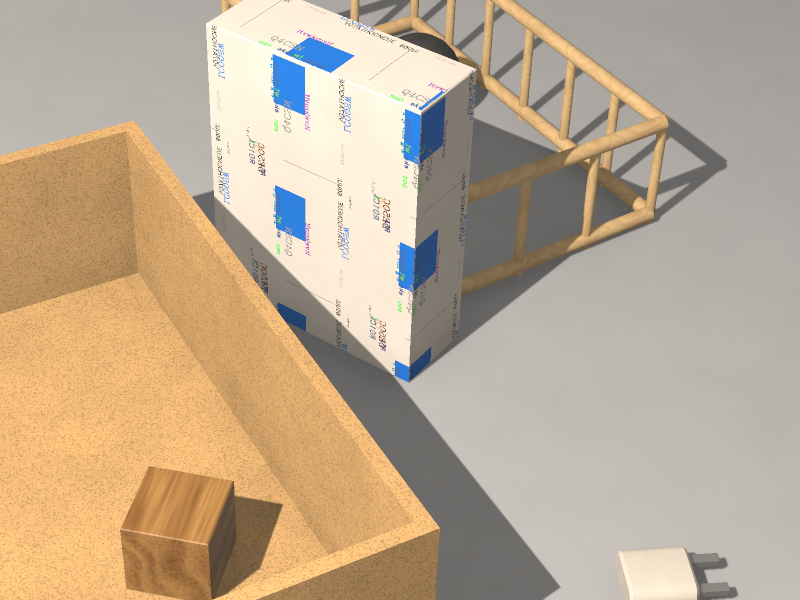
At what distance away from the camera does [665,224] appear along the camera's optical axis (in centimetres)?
124.9

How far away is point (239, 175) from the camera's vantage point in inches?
43.31

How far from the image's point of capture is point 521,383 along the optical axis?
111.3cm

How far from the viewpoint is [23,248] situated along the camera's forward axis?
1.122 metres

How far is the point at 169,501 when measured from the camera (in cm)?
95.2

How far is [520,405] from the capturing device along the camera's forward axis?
1.097 m

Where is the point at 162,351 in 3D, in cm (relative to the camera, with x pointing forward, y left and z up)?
(112.1, 15.5, -3.4)

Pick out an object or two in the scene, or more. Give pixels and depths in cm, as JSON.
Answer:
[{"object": "plug", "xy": [665, 574], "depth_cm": 96.9}]

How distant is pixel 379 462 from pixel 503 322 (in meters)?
0.293

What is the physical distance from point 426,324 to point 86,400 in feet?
0.721

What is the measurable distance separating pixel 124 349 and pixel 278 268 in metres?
0.113

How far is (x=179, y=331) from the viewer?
1.133 metres

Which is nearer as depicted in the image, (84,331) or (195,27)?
(84,331)

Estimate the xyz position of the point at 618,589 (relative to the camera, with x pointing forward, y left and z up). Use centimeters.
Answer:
(98.2, -12.5, -16.5)

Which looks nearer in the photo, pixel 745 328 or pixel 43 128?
pixel 745 328

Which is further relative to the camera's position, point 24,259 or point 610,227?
point 610,227

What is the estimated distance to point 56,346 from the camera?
3.680 ft

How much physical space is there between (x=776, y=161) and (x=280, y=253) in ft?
1.383
